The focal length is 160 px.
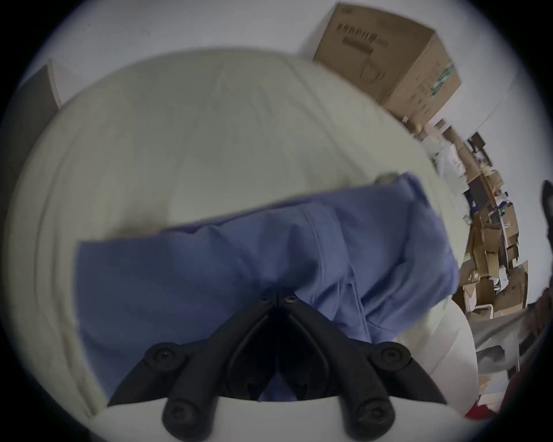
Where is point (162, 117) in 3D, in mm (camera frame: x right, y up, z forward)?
(-147, 134, 149)

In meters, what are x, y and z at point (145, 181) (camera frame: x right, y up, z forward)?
(-0.118, 0.036, 0.113)

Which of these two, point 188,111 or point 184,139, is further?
point 188,111

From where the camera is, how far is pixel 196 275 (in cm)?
9.6

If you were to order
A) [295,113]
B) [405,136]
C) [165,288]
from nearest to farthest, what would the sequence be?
[165,288], [295,113], [405,136]

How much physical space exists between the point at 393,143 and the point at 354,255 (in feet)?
1.14

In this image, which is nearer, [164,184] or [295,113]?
[164,184]

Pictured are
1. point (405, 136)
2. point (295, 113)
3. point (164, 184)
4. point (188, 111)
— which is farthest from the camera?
point (405, 136)

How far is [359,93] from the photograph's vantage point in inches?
17.08

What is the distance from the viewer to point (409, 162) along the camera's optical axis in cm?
28.8

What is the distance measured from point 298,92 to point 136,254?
360mm

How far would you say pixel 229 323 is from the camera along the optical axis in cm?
6.6

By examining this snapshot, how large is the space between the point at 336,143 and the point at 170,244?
0.749 feet

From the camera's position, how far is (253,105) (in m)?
0.20

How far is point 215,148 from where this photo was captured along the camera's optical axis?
147 mm

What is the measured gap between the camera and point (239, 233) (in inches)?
4.47

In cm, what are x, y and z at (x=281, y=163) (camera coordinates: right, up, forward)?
(0.5, 5.9, 15.9)

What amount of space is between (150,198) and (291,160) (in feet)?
0.46

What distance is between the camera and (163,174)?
0.396 feet

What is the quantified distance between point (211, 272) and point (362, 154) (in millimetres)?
249

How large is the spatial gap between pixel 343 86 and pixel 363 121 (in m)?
0.28

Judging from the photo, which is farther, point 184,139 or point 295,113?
point 295,113

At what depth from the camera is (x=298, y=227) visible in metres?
0.12
